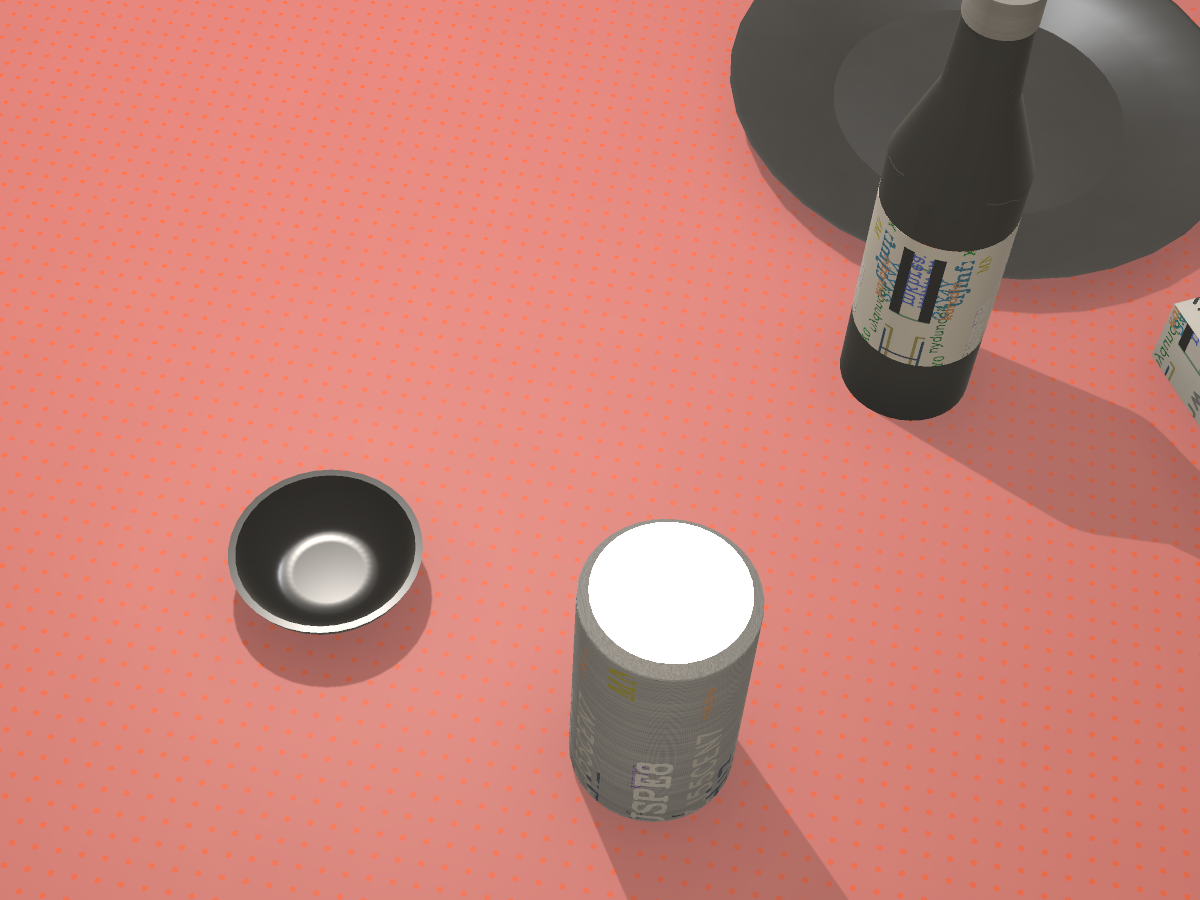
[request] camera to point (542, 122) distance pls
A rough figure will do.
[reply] 96 cm
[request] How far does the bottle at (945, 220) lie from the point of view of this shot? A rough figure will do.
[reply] 75 cm
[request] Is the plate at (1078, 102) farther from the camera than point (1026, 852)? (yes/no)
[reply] yes
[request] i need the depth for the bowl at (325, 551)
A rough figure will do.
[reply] 79 cm
